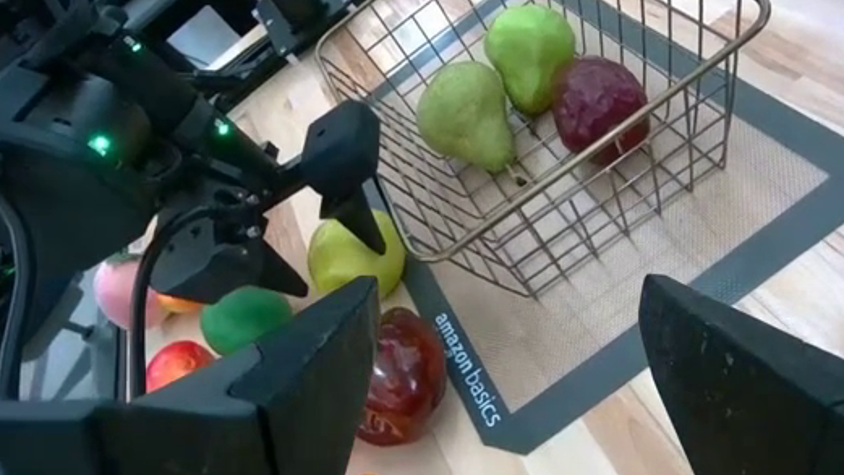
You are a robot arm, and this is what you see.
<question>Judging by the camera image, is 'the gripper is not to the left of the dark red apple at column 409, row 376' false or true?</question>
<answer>true</answer>
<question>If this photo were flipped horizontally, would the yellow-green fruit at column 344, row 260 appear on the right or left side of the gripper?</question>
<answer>right</answer>
